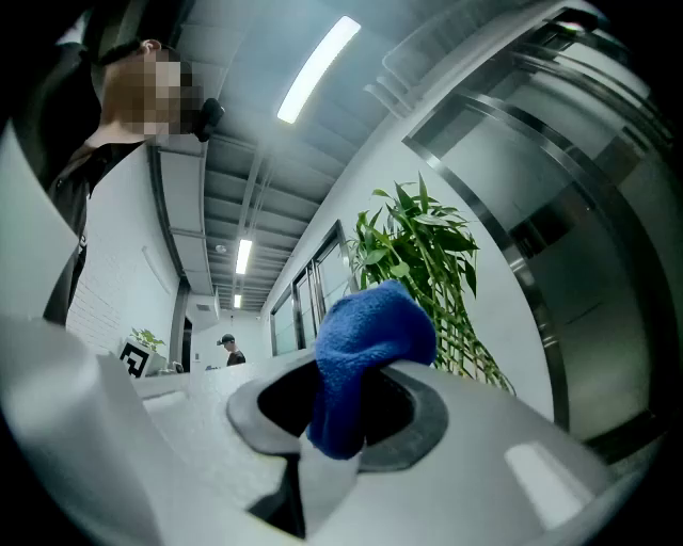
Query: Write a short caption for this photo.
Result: Gripper view of a bright indoor space
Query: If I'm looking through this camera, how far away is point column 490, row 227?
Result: 0.7m.
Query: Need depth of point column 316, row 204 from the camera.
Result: 2.5m.
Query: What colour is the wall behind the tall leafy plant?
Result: White
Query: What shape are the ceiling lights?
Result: The ceiling lights are long, narrow rectangles.
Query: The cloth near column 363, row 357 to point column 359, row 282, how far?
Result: 1.5m.
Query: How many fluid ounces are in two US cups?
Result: There are 16 US fluid ounces in two US cups.
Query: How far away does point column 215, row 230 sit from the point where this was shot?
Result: 2.5m.
